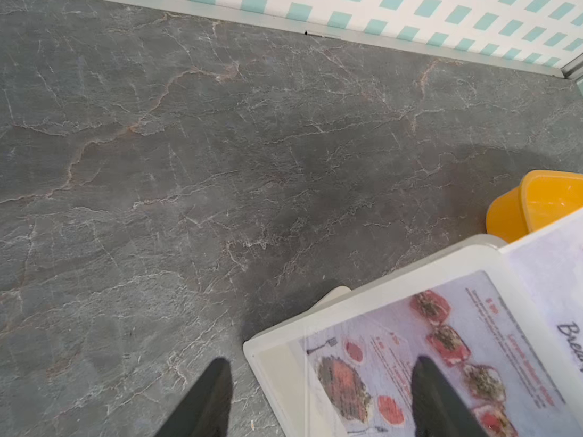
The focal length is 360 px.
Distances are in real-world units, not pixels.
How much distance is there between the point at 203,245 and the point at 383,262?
0.179 metres

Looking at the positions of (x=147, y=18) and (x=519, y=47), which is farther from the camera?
(x=519, y=47)

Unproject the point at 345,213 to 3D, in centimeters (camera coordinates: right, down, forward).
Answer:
(5.8, -0.7, 36.8)

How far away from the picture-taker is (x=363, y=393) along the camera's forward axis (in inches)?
8.42

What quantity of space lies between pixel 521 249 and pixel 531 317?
25 mm

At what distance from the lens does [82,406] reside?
0.847 feet

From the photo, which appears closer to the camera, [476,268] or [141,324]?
[476,268]

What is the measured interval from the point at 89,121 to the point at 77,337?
0.518 feet

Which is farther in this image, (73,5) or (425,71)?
(425,71)

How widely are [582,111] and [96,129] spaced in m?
0.772

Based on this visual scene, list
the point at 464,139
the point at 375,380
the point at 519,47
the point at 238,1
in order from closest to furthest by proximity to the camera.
the point at 375,380, the point at 238,1, the point at 464,139, the point at 519,47

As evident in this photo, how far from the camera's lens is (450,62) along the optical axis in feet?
1.659

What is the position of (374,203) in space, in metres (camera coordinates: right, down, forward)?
(0.091, -0.017, 0.383)

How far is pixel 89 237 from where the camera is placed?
0.931 ft

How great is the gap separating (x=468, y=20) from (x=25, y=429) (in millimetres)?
643

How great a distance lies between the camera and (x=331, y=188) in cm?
37.0

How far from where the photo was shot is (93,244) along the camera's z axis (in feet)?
0.930

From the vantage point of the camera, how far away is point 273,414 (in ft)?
0.966

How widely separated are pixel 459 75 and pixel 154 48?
42.1 centimetres

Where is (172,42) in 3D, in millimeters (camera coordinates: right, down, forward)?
(-118, -166, 351)

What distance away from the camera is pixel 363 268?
358 millimetres

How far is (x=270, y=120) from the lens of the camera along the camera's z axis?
14.44 inches

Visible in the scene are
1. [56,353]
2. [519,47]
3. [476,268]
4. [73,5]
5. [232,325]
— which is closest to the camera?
[476,268]
